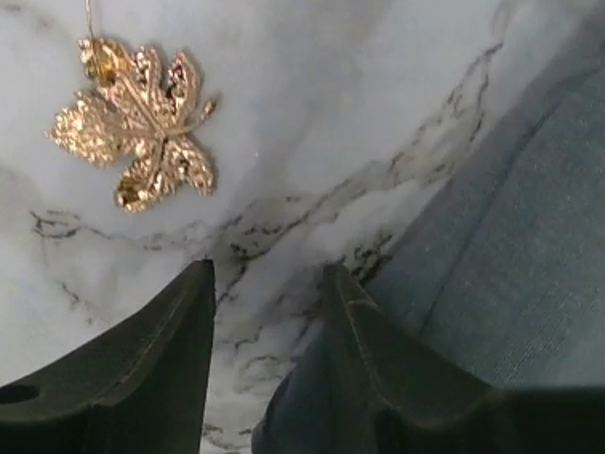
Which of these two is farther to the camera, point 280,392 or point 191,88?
point 280,392

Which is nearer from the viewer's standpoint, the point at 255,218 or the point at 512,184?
the point at 512,184

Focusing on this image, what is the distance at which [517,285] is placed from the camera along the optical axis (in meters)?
0.132

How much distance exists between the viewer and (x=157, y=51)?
13.9cm

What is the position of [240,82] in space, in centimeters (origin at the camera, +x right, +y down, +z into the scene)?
(-1.4, -3.2, 13.9)

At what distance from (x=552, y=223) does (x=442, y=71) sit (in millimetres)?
39

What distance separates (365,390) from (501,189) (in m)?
0.070

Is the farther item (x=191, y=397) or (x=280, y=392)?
(x=280, y=392)

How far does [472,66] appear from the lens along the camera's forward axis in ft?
0.425

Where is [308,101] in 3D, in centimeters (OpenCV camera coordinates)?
(0.1, -2.8, 13.8)

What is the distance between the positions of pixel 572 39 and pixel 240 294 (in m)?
0.096

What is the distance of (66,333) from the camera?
174 millimetres

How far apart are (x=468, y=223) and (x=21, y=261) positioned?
116mm

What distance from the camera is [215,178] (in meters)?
0.149

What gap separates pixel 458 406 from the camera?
0.232 ft

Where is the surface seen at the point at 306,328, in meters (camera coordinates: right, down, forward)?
(0.001, 0.026, 0.161)

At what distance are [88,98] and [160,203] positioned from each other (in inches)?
1.19

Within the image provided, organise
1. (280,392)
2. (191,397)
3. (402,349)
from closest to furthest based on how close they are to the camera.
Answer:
(402,349)
(191,397)
(280,392)

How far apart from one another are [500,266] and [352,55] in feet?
0.179

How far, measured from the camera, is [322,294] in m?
0.151

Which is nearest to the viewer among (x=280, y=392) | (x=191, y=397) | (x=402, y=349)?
(x=402, y=349)

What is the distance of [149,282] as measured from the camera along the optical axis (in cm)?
16.4

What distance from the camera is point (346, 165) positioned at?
0.143 metres
